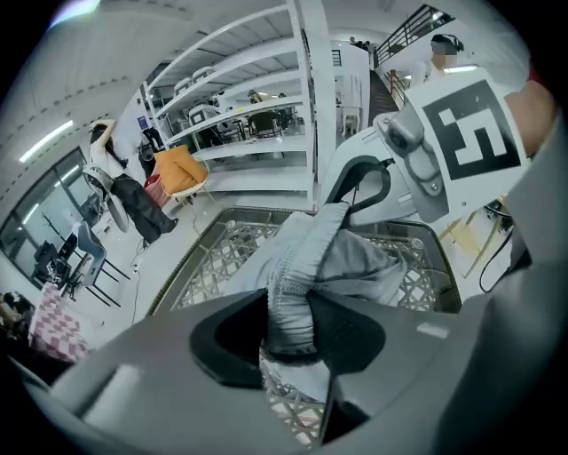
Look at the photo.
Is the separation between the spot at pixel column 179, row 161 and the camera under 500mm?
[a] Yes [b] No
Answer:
b
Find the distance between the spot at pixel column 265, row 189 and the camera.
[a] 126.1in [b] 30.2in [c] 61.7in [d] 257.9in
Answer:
c
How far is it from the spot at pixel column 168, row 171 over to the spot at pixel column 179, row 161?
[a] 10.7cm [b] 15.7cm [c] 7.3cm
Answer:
b
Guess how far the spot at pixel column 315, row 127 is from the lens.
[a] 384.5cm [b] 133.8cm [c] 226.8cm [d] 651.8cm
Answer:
b
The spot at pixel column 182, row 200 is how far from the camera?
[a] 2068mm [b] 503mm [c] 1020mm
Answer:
a
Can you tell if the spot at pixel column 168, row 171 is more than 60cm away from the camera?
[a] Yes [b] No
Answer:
a
